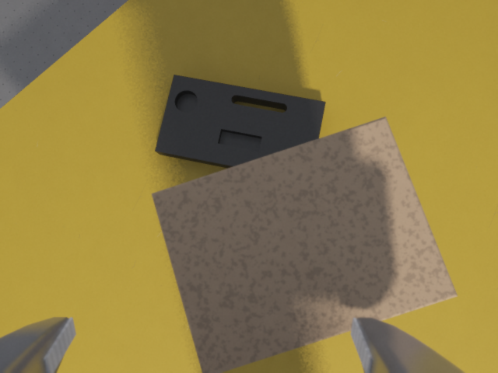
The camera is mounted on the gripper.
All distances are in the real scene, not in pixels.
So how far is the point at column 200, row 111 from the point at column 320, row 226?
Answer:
233 millimeters
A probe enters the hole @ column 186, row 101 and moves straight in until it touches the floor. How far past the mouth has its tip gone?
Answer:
8 millimeters
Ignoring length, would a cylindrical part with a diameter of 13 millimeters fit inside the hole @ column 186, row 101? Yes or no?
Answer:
Yes
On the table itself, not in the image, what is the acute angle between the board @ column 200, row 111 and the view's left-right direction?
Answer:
12 deg
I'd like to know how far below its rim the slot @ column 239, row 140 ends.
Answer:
7 millimeters
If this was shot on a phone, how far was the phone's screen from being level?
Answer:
9 deg
